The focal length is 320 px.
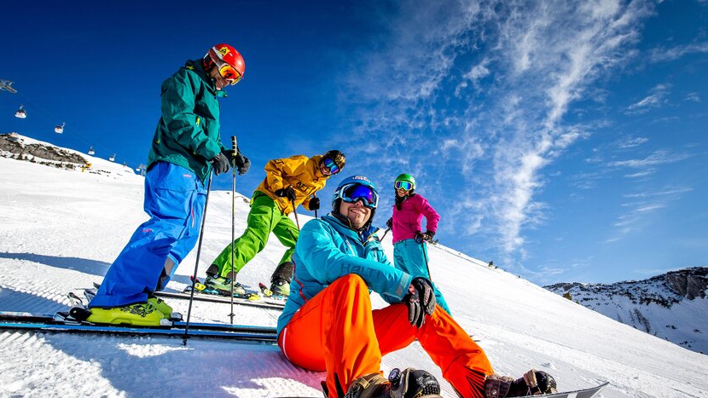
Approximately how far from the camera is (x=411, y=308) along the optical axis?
166 cm

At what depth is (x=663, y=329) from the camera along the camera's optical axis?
23765 mm

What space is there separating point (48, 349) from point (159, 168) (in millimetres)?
1444

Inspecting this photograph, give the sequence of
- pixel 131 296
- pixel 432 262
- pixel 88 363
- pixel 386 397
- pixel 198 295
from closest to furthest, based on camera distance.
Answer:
pixel 386 397 < pixel 88 363 < pixel 131 296 < pixel 198 295 < pixel 432 262

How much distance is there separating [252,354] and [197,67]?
2.49 m

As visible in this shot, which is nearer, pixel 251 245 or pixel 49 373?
pixel 49 373

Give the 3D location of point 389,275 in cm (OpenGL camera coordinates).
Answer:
(19, -42, -170)

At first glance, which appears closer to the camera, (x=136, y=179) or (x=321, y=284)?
(x=321, y=284)

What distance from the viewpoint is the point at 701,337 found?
2252cm

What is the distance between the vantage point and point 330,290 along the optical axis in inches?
59.9

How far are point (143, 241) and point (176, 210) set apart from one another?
0.35m

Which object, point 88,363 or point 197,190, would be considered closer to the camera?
point 88,363

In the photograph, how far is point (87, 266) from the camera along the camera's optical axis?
383 cm

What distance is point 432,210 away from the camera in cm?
558

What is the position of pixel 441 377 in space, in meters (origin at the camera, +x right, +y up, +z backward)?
(0.66, -1.38, -2.40)

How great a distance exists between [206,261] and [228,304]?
2321 mm

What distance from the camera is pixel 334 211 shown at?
91.8 inches

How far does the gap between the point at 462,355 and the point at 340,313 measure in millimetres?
815

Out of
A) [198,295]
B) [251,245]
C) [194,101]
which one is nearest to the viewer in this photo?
[194,101]

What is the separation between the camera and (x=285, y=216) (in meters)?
4.85

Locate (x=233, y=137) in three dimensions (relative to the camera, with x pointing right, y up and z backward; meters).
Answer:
(-1.27, 0.63, -3.29)

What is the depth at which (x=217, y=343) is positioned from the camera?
6.73 feet

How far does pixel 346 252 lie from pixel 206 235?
6.86m
